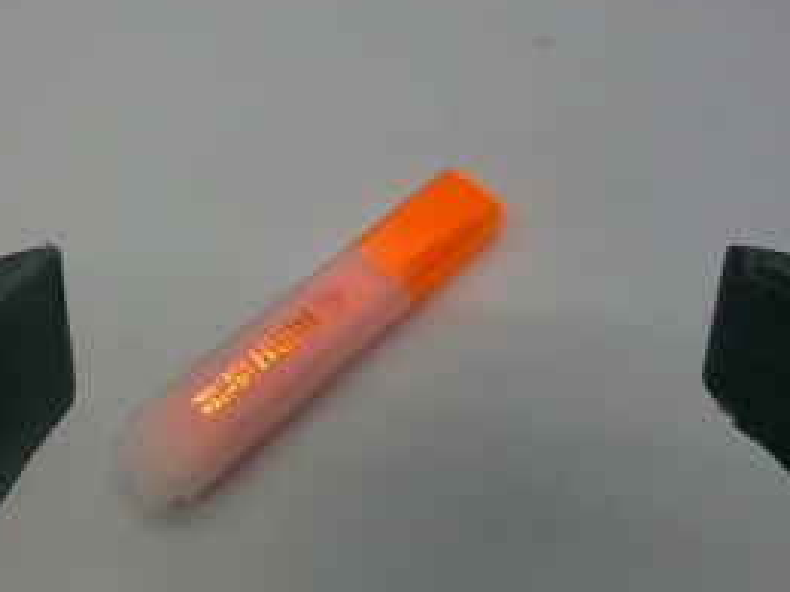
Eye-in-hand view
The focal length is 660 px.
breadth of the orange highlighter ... 0.023 meters
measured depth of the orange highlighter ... 0.167 meters
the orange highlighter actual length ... 0.124 meters
